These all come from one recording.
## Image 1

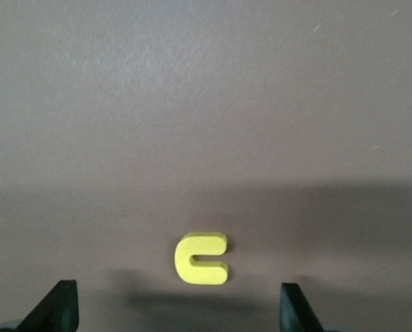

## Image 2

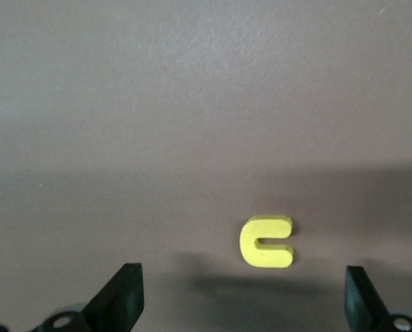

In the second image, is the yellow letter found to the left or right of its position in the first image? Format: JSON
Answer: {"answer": "right"}
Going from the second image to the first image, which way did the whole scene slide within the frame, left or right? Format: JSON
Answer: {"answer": "left"}
